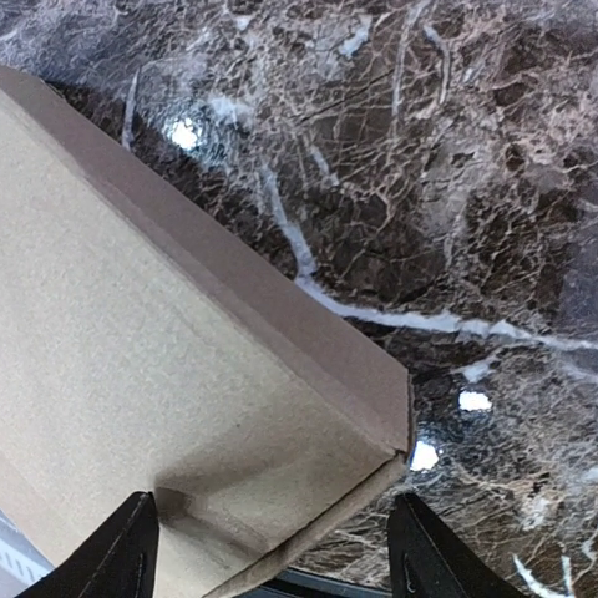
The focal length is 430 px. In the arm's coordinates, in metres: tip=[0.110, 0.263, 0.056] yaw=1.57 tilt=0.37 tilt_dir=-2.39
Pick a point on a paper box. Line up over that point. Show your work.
Paper box: at (99, 348)
Spot straight below the gripper: (274, 516)
Error right in the picture ~ -0.040 m
Error up in the picture ~ 0.041 m
Picture right, in the arm's axes = (cos(yaw), sin(yaw)) = (cos(1.57), sin(1.57)) = (0.001, 1.000)
Picture up, in the arm's axes = (-sin(yaw), cos(yaw)) = (-1.000, 0.001)
Move = error right * picture right + error up * picture up = -0.040 * (0.001, 1.000) + 0.041 * (-1.000, 0.001) = (-0.041, -0.040) m
Goal = tip + move = (0.110, 0.263) + (-0.041, -0.040) = (0.069, 0.223) m
Distance to move = sqrt((-0.041)**2 + (-0.040)**2) = 0.057 m
Lined up already (within 0.02 m)? 0.057 >= 0.02, so no
